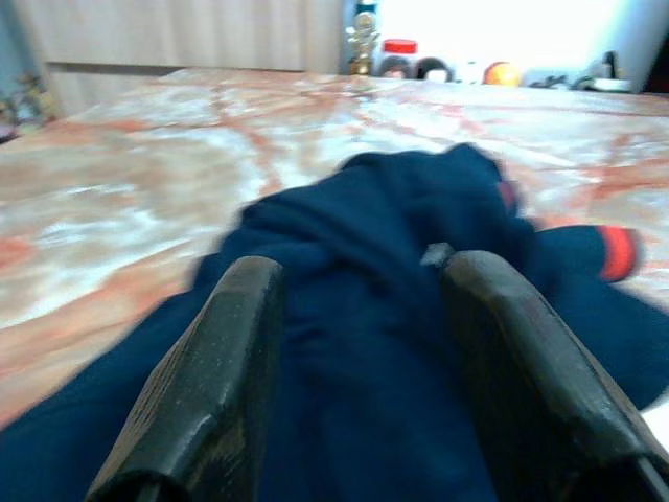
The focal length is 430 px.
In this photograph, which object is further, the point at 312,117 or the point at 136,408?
the point at 312,117

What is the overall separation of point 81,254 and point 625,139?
1.783ft

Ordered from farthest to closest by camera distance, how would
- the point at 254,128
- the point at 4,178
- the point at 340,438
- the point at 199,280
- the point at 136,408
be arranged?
1. the point at 254,128
2. the point at 4,178
3. the point at 199,280
4. the point at 340,438
5. the point at 136,408

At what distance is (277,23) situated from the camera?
2.566ft

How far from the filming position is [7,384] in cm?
17.0

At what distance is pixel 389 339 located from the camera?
0.503 ft

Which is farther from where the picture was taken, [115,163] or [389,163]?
[115,163]

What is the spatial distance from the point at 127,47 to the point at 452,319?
961 millimetres

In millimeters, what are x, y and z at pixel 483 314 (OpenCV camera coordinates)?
(26, 12, 75)

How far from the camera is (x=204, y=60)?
83.0 cm

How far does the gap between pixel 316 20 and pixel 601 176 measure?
0.656 m

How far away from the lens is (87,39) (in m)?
0.836

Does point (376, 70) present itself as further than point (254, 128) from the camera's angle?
Yes

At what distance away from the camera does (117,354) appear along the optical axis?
175 mm

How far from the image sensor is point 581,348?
0.064m

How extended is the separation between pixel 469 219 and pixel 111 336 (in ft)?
0.576

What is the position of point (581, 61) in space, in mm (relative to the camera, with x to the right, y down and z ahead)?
(715, -552, 1231)

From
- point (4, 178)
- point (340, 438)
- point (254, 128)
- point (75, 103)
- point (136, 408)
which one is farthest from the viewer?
point (75, 103)

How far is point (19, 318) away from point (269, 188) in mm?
185

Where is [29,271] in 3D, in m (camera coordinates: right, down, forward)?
(-0.175, 0.012, 0.238)

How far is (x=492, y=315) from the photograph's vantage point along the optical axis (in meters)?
0.071

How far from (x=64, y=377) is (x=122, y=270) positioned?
0.079 m

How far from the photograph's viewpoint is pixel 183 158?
39.4cm
